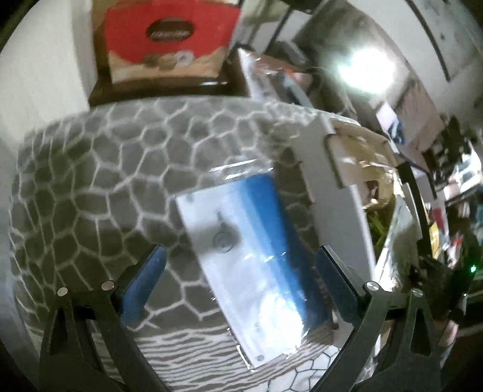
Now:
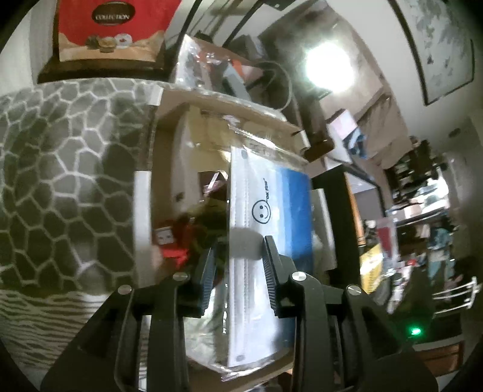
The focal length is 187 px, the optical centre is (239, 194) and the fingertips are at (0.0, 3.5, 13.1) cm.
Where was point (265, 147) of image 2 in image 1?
[382, 159]
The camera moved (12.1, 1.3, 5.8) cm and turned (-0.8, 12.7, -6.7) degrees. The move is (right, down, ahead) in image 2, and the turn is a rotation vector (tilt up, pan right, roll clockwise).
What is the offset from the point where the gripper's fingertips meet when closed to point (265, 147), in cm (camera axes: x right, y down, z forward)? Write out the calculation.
Match in image 1: (382, 159)
Lens distortion: too large to triangulate
Depth by eye: about 16.7 cm
Right of the camera = (x - centre x) * depth / focal length = (265 - 239) * 16.7 / 187 = 2.3 cm
Down from the camera = (y - centre y) * depth / focal length = (147 - 194) * 16.7 / 187 = -4.2 cm
From the fingertips = (right, down, depth) - fingertips = (2.3, -4.2, 16.7) - (0.0, 3.5, 13.1) = (2.3, -7.7, 3.6) cm
Is that point where the fingertips would close? no
